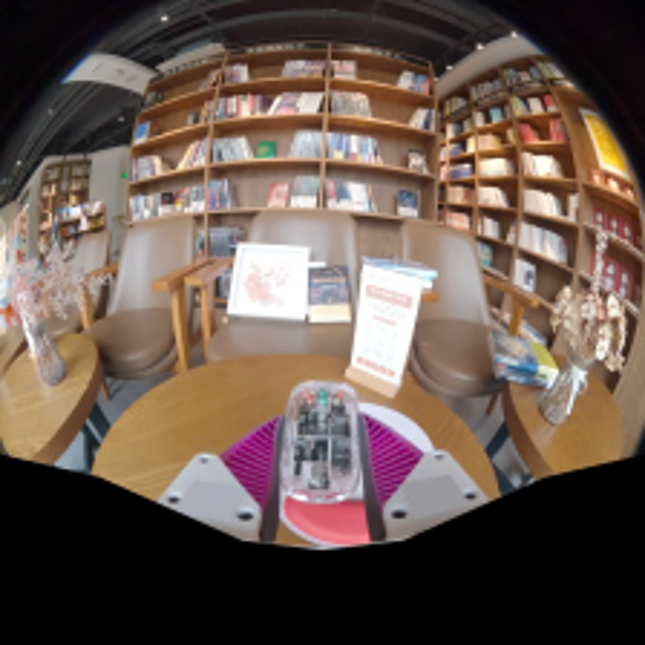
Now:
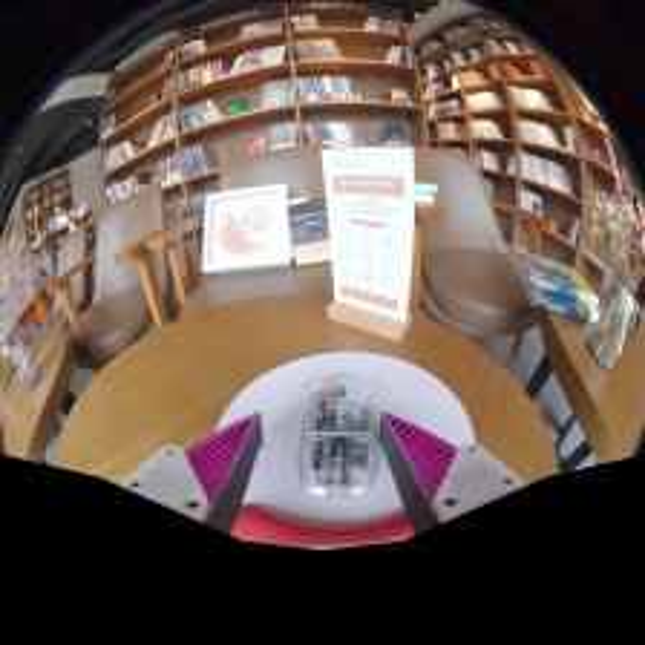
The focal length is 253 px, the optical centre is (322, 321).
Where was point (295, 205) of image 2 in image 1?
[314, 269]
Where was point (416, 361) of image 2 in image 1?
[401, 410]
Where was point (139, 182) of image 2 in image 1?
[163, 201]
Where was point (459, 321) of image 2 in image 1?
[439, 383]
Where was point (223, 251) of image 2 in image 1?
[246, 298]
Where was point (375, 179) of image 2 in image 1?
[394, 294]
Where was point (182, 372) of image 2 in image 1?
[237, 403]
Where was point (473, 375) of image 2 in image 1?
[440, 423]
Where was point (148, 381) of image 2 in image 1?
[206, 405]
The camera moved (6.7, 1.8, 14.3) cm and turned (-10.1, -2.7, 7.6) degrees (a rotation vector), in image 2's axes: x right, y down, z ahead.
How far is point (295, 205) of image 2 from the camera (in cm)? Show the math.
Same point in image 1: (314, 269)
Lens distortion: too large to triangulate
Depth: about 77.5 cm
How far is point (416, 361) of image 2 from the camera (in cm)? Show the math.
Same point in image 1: (401, 410)
Lens distortion: too large to triangulate
Depth: about 26.9 cm
